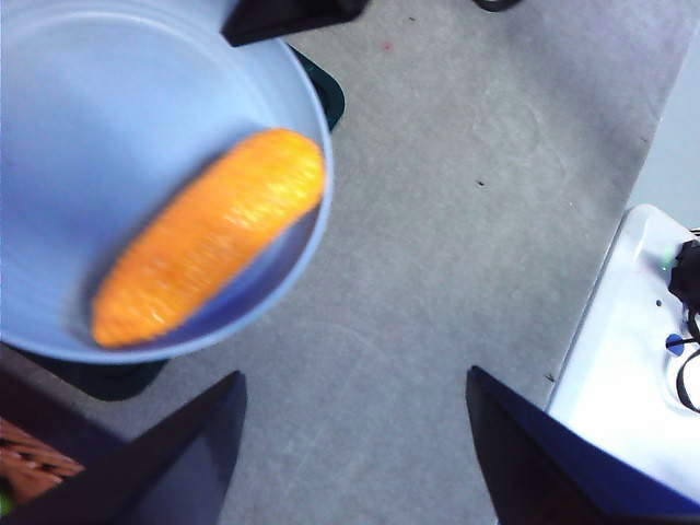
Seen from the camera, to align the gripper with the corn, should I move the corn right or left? Right.
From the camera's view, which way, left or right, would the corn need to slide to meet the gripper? Right.
